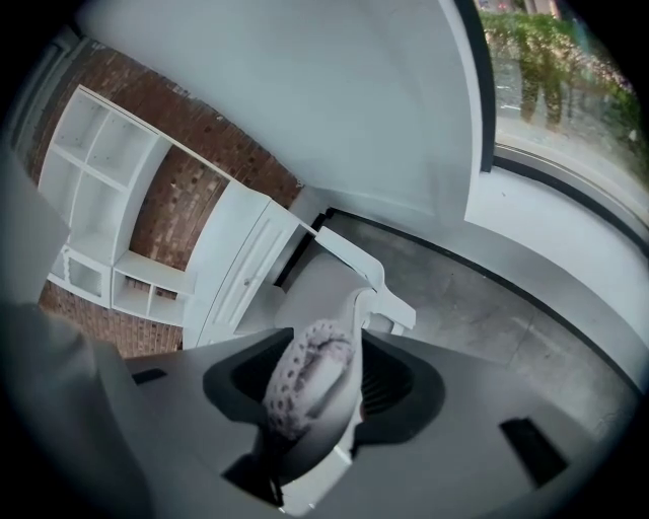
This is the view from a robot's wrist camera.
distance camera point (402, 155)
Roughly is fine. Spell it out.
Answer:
Three hundred fifty-seven millimetres.
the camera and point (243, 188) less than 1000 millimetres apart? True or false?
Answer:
True.
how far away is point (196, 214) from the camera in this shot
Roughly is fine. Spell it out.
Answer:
Eight hundred nine millimetres.
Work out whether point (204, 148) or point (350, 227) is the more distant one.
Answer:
Point (350, 227).
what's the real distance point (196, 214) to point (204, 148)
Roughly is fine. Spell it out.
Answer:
Four hundred twenty-one millimetres.
